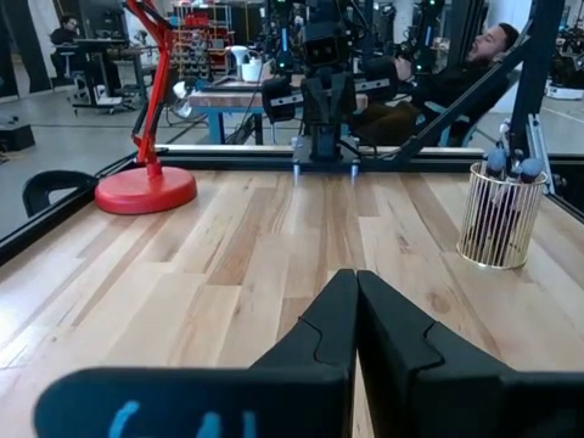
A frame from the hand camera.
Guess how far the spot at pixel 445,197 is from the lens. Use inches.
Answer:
24.2
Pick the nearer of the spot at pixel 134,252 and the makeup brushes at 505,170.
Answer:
makeup brushes at 505,170
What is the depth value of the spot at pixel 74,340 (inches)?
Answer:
13.7
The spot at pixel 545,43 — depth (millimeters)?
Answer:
609
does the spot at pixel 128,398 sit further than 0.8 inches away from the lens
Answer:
yes
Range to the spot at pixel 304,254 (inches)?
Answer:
18.4
